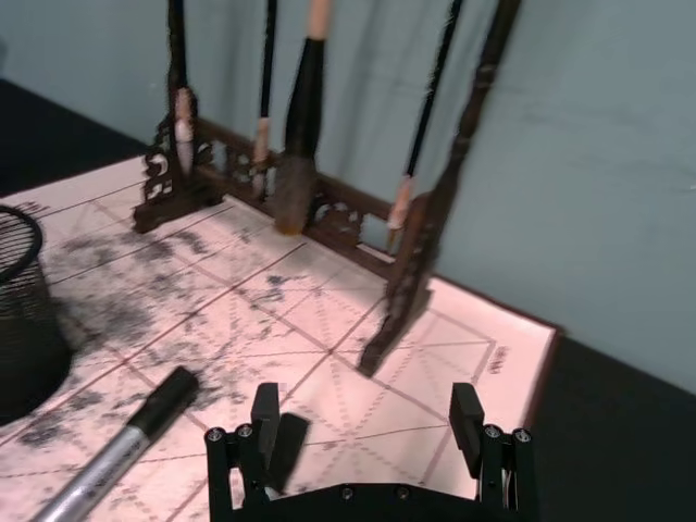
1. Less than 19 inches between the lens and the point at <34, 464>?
yes
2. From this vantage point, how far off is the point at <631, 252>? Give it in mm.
343
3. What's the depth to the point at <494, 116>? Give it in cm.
34.9
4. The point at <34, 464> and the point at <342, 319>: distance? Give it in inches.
8.5
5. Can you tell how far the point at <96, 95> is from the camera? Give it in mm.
579
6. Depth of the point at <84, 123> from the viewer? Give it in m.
0.578
